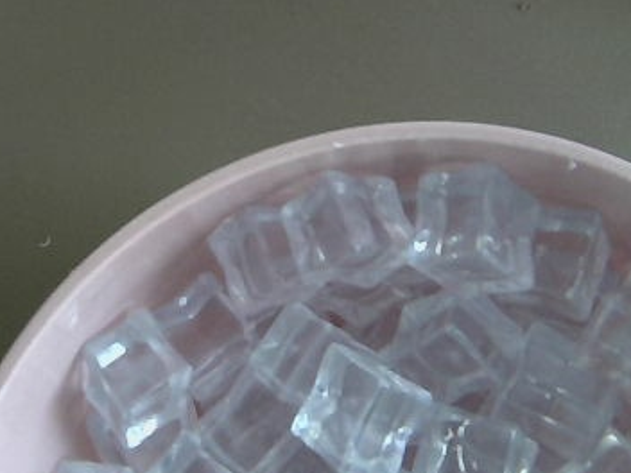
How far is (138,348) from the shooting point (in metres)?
0.205

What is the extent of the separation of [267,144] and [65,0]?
7.9 centimetres

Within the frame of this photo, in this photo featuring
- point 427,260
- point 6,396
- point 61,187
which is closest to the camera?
point 6,396

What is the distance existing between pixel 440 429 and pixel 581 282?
0.162 ft

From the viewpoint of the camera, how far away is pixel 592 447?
0.681ft

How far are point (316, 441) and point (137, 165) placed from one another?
105mm

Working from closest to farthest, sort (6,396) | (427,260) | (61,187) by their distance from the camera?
1. (6,396)
2. (427,260)
3. (61,187)

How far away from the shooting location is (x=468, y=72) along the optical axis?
0.877ft

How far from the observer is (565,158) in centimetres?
17.2

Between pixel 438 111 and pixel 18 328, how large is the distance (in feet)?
0.491

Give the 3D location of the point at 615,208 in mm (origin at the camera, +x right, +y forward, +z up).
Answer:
(64, 186, 6)

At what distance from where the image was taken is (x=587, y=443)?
20.8 centimetres

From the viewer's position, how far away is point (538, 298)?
7.89 inches

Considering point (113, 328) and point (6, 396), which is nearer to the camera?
point (6, 396)

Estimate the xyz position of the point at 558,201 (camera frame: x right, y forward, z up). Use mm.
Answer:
(54, 192, 8)

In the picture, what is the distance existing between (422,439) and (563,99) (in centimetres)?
12.4

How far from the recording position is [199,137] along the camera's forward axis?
259mm

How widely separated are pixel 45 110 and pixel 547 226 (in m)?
0.154

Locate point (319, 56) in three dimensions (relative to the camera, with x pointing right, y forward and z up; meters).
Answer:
(0.001, 0.262, 0.057)

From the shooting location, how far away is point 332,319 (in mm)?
218

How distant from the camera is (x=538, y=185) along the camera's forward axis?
0.187 metres

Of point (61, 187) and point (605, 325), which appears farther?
point (61, 187)

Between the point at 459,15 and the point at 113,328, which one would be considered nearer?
the point at 113,328
